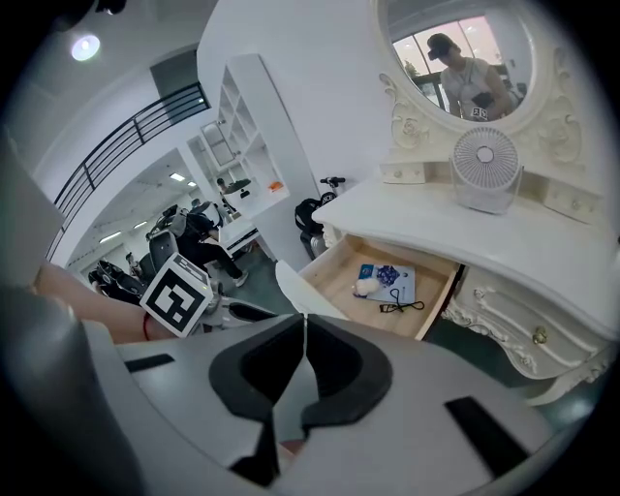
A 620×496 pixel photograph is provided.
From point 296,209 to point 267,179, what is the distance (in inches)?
39.45

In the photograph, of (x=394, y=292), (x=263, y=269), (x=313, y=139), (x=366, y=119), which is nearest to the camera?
(x=394, y=292)

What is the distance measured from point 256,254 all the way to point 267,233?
130.5 cm

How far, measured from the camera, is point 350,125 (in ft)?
1.947

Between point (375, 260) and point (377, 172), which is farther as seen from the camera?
point (377, 172)

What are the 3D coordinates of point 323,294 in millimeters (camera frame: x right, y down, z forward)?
(40, 140, 400)

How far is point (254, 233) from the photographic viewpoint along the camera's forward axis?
3.422 feet

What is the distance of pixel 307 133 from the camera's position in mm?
862

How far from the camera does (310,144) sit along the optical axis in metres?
0.920

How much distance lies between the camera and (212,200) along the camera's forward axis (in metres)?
2.876

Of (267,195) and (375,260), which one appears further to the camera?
(267,195)

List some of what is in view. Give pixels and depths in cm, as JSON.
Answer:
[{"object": "eyelash curler", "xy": [408, 306], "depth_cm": 27.5}]

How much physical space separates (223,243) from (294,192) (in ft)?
2.163

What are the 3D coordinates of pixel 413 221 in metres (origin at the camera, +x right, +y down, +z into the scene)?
(0.236, -0.055, 0.290)

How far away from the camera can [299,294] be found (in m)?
0.308

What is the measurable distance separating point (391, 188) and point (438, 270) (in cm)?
32.4

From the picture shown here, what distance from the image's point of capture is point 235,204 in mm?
2322

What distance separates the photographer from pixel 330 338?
7.4 cm
